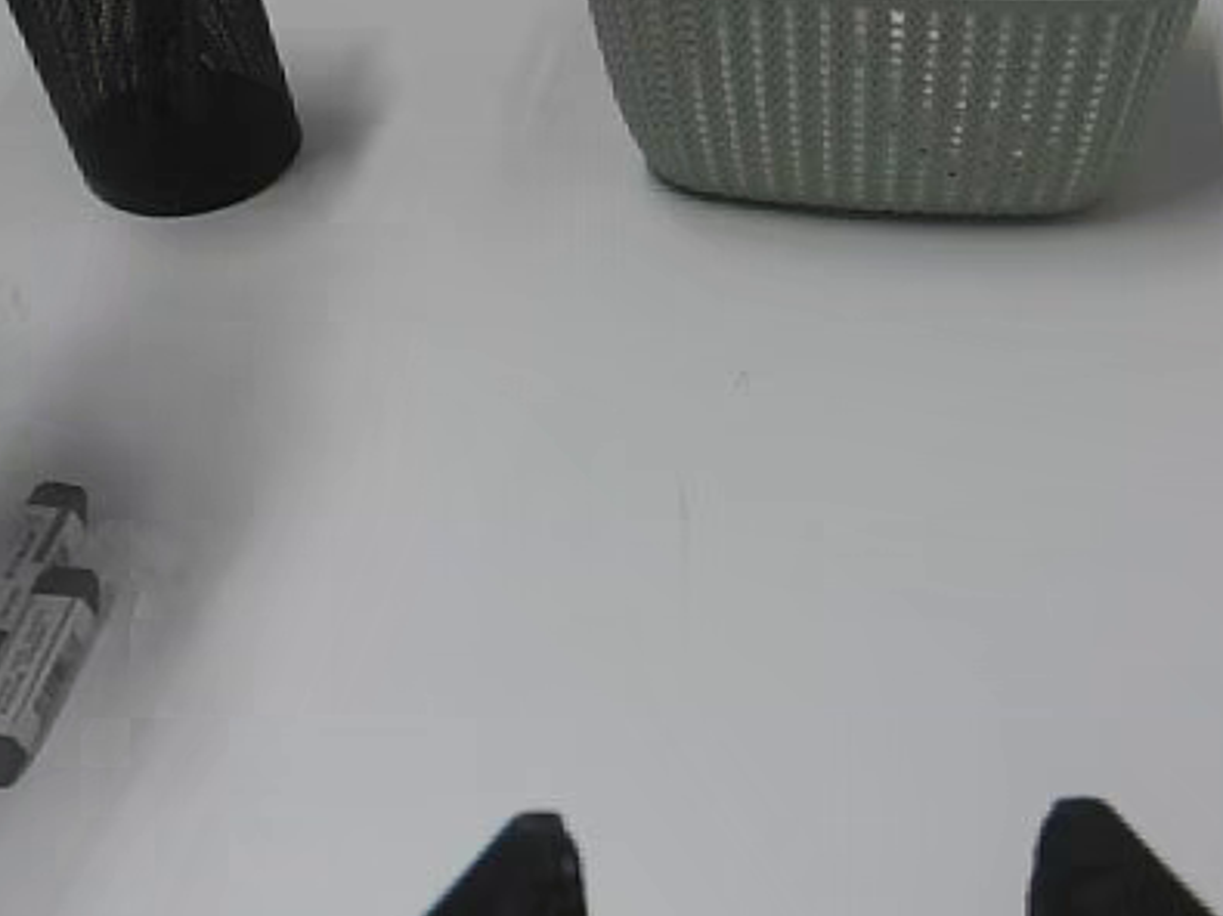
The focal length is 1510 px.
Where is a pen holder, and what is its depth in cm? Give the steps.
Location: (140, 66)
Endpoints: (44, 85), (263, 18)
Size in the image = sqrt((263 - 44)^2 + (85 - 18)^2) = 229 px
Physical size ≈ 7.3 cm
Depth = focal length * physical size / size in the image = 1510 * 7.3 / 229 = 48.1 cm
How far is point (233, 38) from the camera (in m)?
0.510
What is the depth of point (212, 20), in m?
0.499
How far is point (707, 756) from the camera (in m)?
0.397
